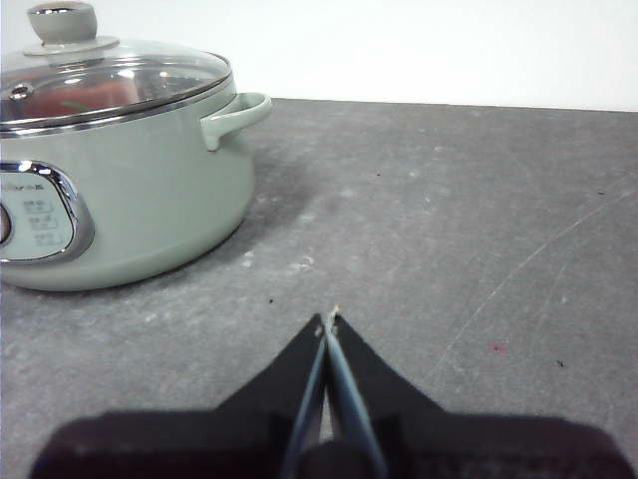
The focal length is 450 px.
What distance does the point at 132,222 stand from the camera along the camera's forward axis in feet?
1.029

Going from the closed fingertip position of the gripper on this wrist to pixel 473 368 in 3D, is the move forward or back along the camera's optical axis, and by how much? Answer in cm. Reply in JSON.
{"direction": "forward", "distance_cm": 14.0}

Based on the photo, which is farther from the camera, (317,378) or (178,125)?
(178,125)

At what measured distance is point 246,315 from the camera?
1.067 feet

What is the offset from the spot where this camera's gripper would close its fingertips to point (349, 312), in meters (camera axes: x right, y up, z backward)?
(0.016, -0.028, -0.189)

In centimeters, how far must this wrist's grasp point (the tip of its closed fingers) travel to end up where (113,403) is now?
19.7

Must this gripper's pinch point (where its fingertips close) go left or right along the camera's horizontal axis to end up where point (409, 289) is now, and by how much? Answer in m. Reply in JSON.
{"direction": "right", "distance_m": 0.062}

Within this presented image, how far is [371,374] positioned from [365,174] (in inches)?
17.61

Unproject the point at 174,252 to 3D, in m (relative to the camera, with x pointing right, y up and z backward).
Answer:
(-0.116, -0.011, -0.344)

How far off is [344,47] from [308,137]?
0.700 feet

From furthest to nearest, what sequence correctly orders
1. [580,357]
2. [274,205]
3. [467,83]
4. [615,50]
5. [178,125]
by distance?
[467,83] > [615,50] > [274,205] > [178,125] > [580,357]

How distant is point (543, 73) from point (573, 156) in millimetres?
210

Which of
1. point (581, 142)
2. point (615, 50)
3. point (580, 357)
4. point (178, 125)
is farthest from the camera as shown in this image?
point (615, 50)

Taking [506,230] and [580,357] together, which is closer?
[580,357]

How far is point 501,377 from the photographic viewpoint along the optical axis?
0.268 meters

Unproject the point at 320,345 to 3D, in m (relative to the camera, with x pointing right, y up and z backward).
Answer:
(-0.002, -0.026, -0.108)

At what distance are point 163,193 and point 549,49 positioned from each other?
0.602m

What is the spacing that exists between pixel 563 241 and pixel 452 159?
0.645 feet

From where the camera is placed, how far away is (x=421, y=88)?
0.744 m

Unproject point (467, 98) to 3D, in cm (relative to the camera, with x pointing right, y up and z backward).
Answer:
(22.6, 22.6, -72.9)

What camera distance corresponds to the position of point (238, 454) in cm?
5.2

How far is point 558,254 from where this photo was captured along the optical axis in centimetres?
36.7

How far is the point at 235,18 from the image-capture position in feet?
2.562

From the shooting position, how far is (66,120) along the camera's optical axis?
0.900 ft

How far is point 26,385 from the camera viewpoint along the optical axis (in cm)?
28.1

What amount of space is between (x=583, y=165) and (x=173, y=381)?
0.480 meters

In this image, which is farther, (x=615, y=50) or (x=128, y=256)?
(x=615, y=50)
